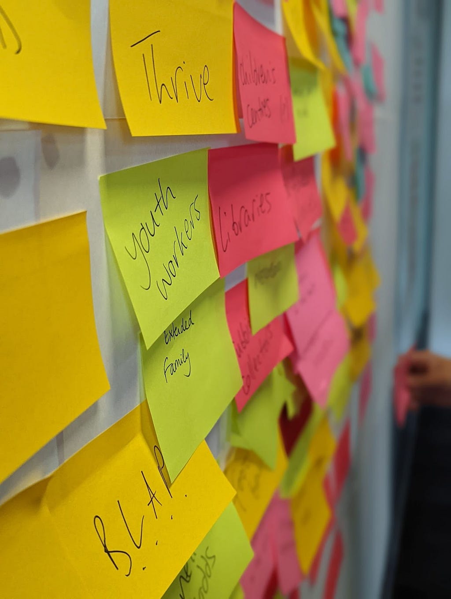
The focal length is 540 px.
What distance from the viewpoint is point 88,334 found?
241 mm

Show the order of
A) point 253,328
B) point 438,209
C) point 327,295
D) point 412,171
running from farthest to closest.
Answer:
1. point 438,209
2. point 412,171
3. point 327,295
4. point 253,328

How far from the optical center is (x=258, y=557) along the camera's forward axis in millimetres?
497

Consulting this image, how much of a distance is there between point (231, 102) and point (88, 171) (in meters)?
0.15

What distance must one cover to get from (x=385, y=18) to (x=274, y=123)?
2.29 feet

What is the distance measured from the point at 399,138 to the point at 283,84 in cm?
91

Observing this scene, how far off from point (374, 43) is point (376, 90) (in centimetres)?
7

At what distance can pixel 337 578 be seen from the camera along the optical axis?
0.86 m

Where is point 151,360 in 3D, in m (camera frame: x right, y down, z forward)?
(-0.04, 0.03, 0.30)

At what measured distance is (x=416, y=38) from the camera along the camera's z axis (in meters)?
1.44

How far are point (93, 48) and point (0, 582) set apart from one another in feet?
0.71

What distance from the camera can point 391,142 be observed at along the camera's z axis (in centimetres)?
115

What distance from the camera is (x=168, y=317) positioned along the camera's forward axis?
0.94 ft

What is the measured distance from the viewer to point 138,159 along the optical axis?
270mm

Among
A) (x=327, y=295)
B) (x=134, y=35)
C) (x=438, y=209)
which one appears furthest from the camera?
(x=438, y=209)

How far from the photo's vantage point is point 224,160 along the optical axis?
0.36 meters

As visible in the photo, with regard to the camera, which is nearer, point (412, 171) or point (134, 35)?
point (134, 35)

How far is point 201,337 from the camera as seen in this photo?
346mm

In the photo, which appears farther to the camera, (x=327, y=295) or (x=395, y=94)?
(x=395, y=94)

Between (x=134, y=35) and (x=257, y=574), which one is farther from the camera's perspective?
(x=257, y=574)

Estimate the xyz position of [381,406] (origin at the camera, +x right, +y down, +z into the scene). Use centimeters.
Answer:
(35, 24, 123)

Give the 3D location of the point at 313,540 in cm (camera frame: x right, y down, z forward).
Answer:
(11, 30, 67)

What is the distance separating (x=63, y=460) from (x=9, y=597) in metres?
0.05
